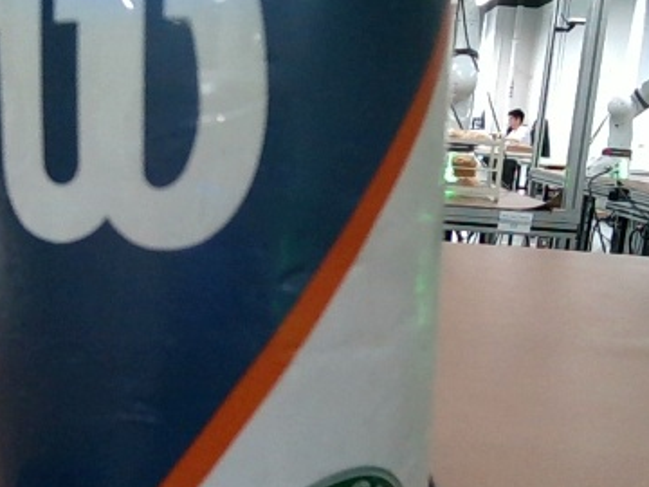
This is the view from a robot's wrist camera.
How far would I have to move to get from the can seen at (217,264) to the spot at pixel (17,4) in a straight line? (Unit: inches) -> 1.5in
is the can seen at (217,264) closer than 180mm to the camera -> yep
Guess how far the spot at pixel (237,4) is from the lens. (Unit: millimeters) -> 77mm
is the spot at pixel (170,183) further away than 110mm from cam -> nope
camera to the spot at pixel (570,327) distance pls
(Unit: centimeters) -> 69.2cm
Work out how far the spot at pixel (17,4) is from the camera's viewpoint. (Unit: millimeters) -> 80mm
